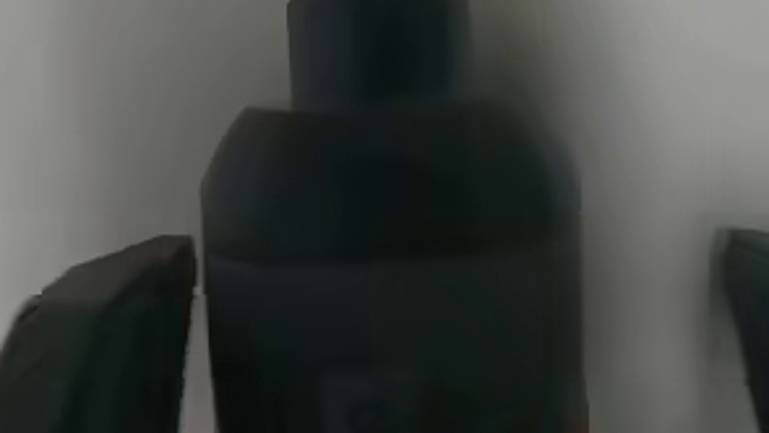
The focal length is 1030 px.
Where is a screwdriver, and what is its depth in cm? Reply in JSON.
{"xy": [400, 408], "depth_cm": 8.0}
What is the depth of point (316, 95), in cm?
8.8
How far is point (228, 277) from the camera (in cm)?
8.6
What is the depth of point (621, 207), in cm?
10.2
